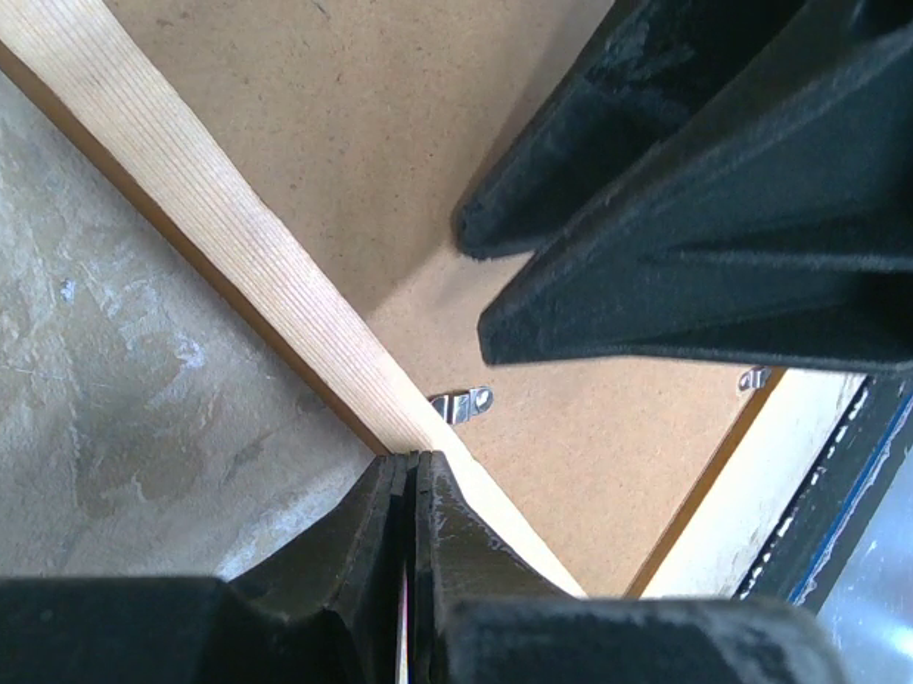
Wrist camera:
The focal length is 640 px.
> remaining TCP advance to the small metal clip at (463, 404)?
Something like 2.1cm.
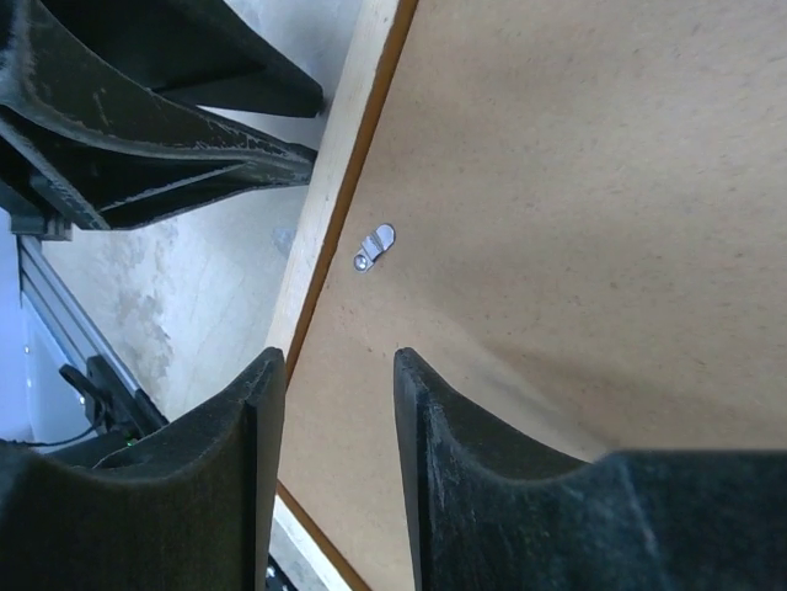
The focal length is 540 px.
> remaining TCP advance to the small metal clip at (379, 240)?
Something like 5.8cm.
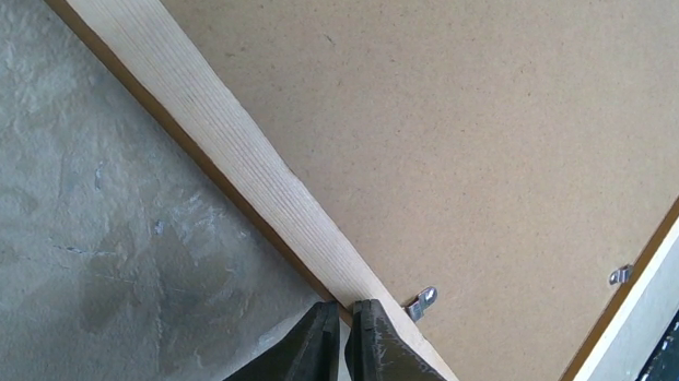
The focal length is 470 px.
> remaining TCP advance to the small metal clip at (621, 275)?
Something like 8.4cm.
